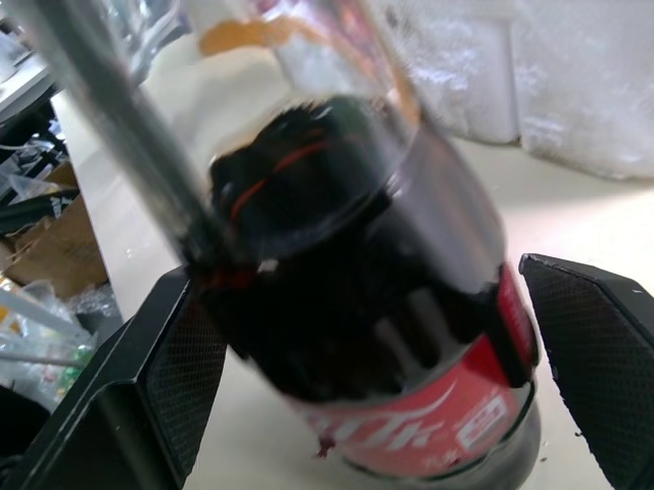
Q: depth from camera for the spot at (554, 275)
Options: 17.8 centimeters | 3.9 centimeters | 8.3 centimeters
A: 8.3 centimeters
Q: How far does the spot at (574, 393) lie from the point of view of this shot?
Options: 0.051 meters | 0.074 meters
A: 0.074 meters
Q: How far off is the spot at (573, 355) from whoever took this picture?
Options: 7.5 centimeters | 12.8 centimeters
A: 7.5 centimeters
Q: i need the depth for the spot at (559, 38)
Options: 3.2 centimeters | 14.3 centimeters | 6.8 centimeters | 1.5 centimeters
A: 14.3 centimeters
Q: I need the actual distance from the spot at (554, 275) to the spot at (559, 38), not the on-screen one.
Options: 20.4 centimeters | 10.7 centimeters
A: 10.7 centimeters
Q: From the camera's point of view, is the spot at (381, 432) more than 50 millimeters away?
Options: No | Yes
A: Yes
